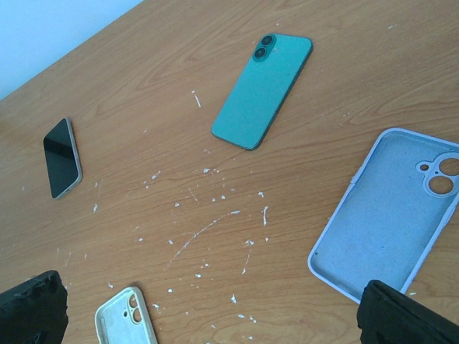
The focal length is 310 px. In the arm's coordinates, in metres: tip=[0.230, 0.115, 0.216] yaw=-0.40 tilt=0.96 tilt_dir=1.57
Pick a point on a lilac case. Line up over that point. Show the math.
Lilac case: pixel (387, 222)
Going straight down, the gripper lands at: (333, 296)
Gap right in the image: about 0.053 m
Gap up in the image: about 0.059 m
Image right, in the arm's axes = (cos(yaw), sin(yaw)) = (cos(-0.40), sin(-0.40)) = (0.921, -0.389)
Image up, in the arm's axes = (-sin(yaw), cos(yaw)) = (0.389, 0.921)
Move = gap right * image right + gap up * image up = 0.053 * (0.921, -0.389) + 0.059 * (0.389, 0.921) = (0.072, 0.034) m
Target = tip + move = (0.230, 0.115) + (0.072, 0.034) = (0.302, 0.149) m
Distance to move = sqrt(0.072^2 + 0.034^2) = 0.080 m
Lined up before the move (within 0.02 m)? 0.080 >= 0.02, so no
